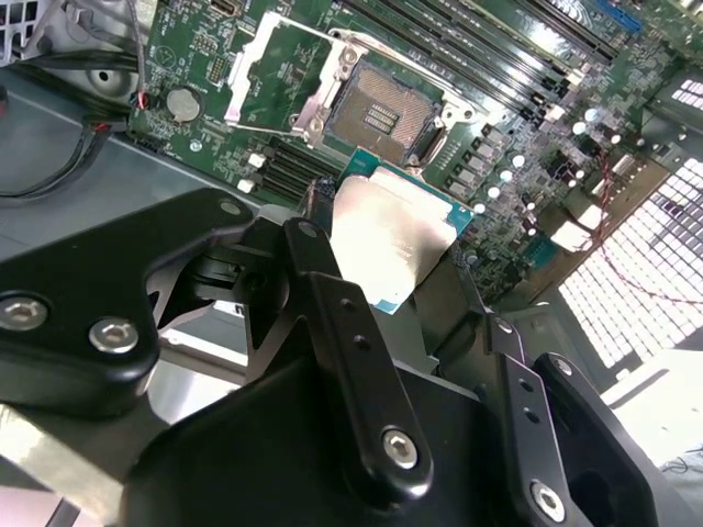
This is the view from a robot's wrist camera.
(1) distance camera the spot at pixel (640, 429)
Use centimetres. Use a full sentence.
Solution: The spot at pixel (640, 429) is at a depth of 50.3 cm.
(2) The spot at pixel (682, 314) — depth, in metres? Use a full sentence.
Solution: From the viewpoint of this photo, the spot at pixel (682, 314) is 0.220 m away.
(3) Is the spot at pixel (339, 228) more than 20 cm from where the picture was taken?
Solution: No.
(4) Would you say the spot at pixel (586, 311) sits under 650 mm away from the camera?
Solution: Yes.
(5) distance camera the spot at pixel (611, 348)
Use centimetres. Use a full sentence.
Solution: Looking through the camera, the spot at pixel (611, 348) is about 25.1 cm away.
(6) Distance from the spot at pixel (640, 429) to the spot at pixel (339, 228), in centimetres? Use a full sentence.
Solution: The segment joining the spot at pixel (339, 228) and the spot at pixel (640, 429) has a length of 53.8 cm.
